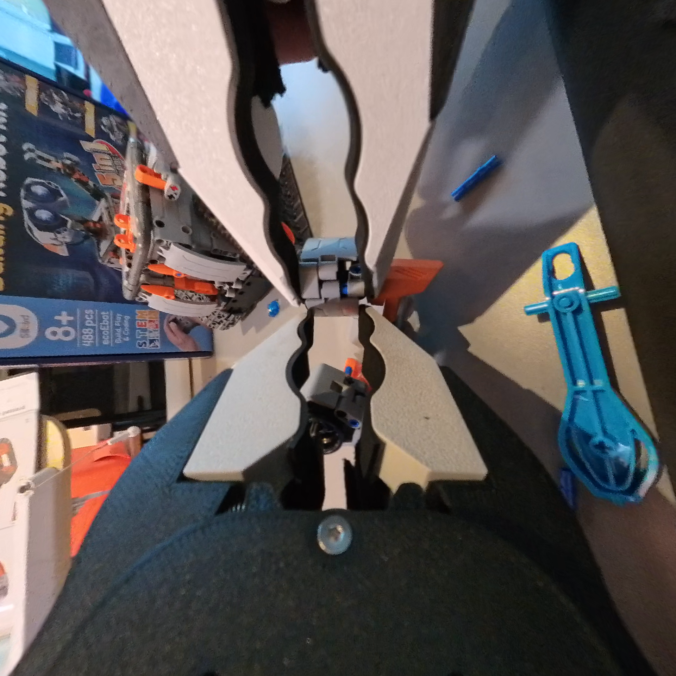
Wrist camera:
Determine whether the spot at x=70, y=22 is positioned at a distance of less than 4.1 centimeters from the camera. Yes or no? No.
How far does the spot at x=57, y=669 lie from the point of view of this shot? 3.7 centimeters.
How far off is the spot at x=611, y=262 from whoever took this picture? 10.9 centimeters.
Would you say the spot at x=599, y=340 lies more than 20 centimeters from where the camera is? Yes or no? No.
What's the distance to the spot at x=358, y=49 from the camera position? 6.4 centimeters.
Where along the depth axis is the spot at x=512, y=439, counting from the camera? 7.0 centimeters.
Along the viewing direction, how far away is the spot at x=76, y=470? 128.6 centimeters.
